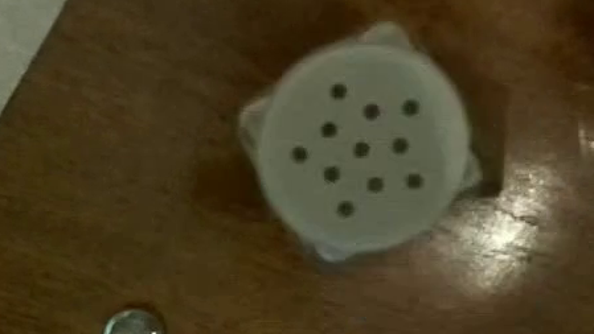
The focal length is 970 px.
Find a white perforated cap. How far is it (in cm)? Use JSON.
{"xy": [367, 168], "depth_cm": 18.8}
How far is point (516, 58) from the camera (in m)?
0.272
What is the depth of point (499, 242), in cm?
28.3
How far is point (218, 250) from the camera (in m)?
0.294
